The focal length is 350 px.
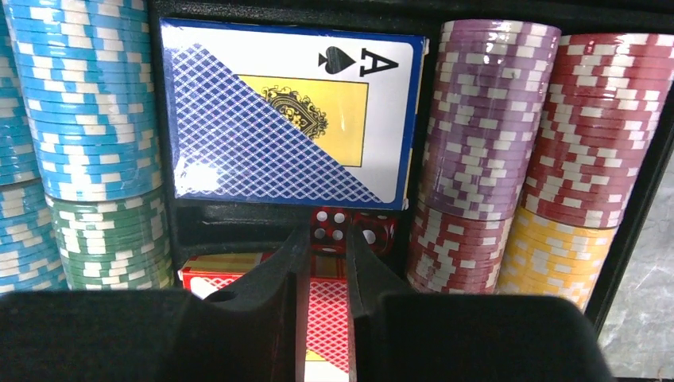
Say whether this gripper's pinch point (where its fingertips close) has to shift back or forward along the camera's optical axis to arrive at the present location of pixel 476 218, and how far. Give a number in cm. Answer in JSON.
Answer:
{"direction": "back", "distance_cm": 2.2}

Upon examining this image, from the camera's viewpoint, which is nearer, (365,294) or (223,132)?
(365,294)

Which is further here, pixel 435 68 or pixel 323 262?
pixel 323 262

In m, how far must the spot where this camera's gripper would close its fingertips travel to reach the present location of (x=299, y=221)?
0.017

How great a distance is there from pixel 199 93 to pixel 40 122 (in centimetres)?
5.0

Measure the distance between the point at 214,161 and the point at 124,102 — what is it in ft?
0.114

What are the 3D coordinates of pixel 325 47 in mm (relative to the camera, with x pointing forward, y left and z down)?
(118, 6, -49)

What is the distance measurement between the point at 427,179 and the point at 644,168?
88 millimetres

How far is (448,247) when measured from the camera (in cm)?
13.3

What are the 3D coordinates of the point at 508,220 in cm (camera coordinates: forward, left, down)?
(13.2, -6.3, 1.2)

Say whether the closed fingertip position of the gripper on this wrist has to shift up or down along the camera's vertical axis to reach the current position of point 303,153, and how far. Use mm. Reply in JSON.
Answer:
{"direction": "up", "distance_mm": 32}

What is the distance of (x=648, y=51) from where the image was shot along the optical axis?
10.9 cm

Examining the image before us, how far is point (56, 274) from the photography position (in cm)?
14.3

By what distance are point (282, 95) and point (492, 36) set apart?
7.2cm

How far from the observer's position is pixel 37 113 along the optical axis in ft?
0.359

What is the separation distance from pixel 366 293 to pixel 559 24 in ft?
0.358

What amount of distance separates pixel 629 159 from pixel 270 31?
5.24 inches

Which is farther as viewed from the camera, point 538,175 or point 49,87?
point 538,175

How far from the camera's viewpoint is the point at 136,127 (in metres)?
0.122

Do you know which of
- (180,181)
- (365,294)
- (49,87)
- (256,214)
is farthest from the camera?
(256,214)

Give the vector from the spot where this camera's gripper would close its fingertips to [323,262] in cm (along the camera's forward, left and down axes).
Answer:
(0.7, 0.3, 1.4)

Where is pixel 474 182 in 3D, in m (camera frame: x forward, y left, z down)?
(0.123, -0.047, -0.002)

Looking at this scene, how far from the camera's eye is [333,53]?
11.9 centimetres

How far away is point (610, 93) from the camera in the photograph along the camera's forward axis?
4.54 inches

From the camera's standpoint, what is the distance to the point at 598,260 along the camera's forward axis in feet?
0.448

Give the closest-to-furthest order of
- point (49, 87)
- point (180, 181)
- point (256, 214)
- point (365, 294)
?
1. point (365, 294)
2. point (49, 87)
3. point (180, 181)
4. point (256, 214)

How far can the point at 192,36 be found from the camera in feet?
0.379
